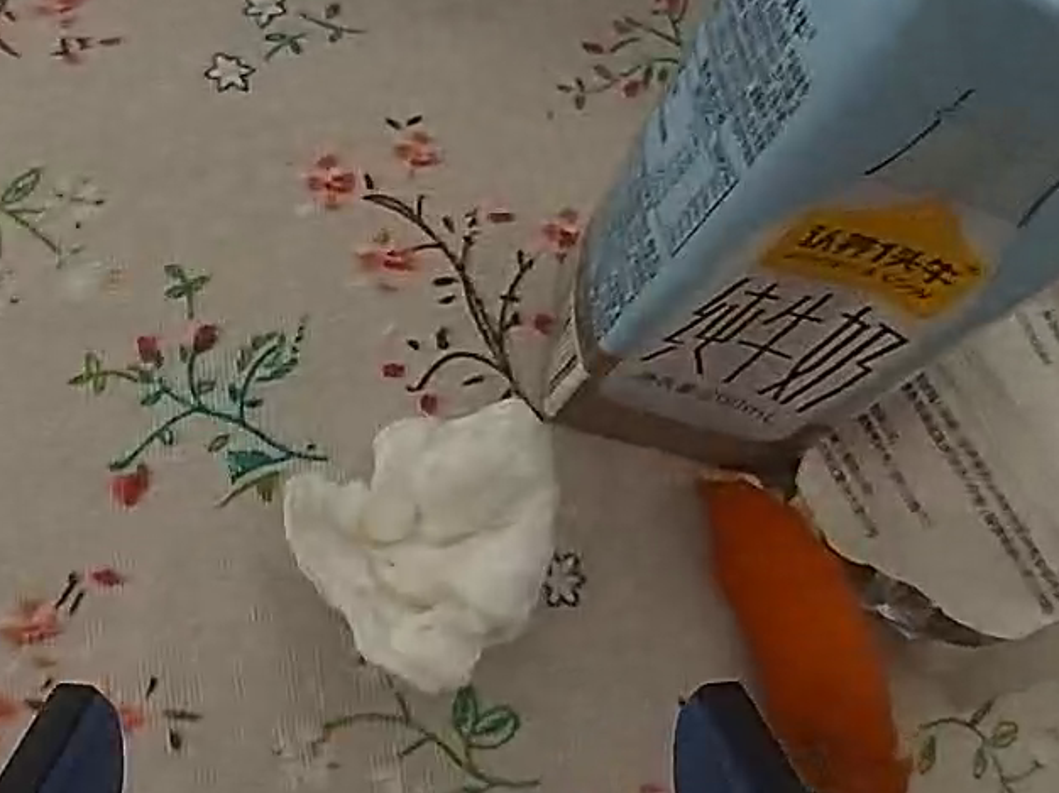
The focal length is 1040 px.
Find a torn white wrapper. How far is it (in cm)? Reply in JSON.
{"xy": [1029, 481], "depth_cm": 15.6}
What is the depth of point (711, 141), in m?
0.117
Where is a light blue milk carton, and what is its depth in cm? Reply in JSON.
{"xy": [902, 142], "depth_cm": 9.5}
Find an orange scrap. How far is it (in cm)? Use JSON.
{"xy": [809, 650], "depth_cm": 16.2}
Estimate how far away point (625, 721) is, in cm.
17.0
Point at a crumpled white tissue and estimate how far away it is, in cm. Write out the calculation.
Pixel: (428, 548)
Opposite edges: (330, 608), (559, 487)
Size in pixels = √((559 - 330)² + (608 - 487)²) = 259 px
Actual size ≈ 4.0 cm
Depth = focal length × actual size / size in pixels = 1040 × 4.0 / 259 = 16.1 cm
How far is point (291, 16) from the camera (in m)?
0.200
